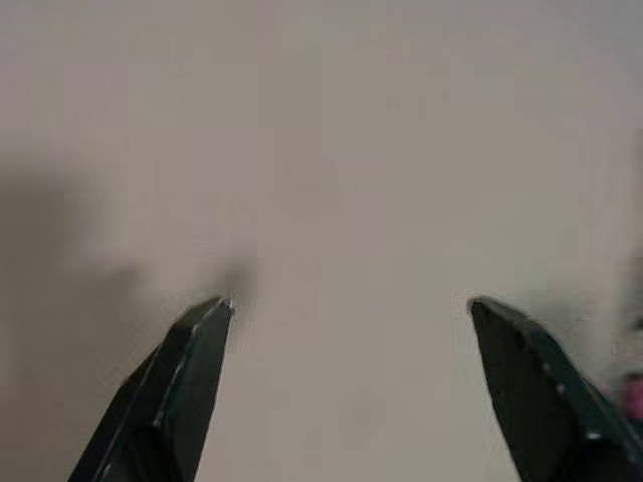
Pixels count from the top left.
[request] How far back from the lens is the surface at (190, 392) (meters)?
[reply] 0.076 meters.
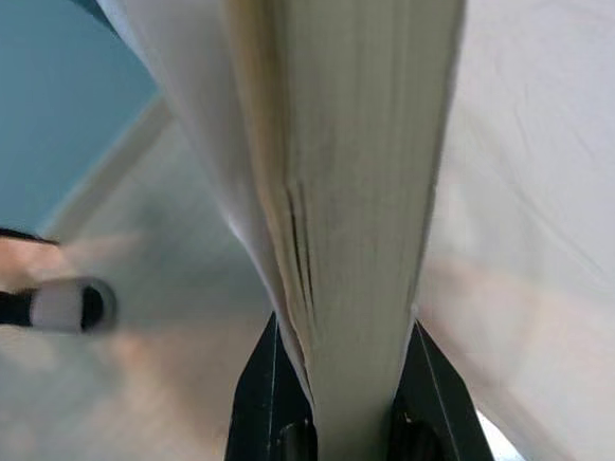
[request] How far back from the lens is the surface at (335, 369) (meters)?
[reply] 0.063 meters.
